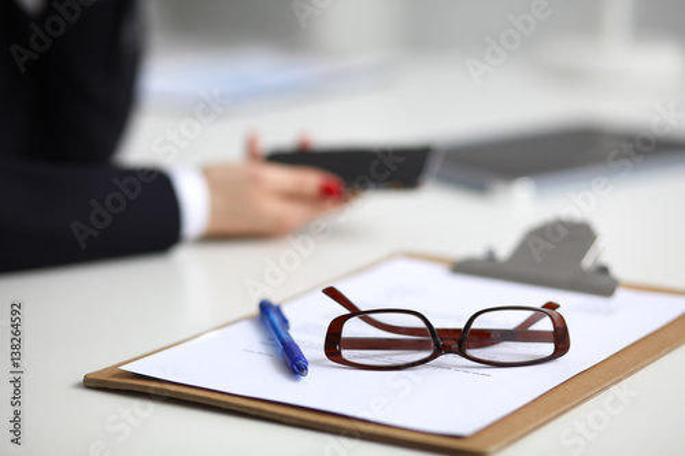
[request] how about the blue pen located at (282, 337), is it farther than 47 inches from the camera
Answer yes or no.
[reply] no
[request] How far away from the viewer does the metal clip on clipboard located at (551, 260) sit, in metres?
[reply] 1.061
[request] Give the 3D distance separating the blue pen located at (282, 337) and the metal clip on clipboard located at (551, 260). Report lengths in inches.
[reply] 8.5
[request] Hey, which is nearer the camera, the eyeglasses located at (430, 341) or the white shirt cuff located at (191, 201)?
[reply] eyeglasses
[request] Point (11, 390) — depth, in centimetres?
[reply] 92.9
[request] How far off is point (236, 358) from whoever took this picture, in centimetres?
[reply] 93.8
